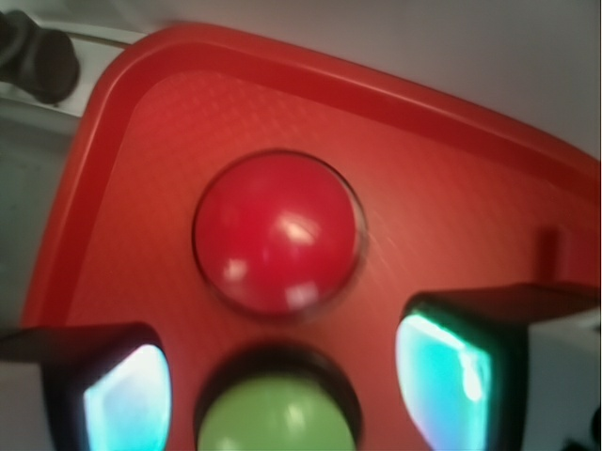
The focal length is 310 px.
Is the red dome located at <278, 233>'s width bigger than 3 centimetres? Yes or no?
Yes

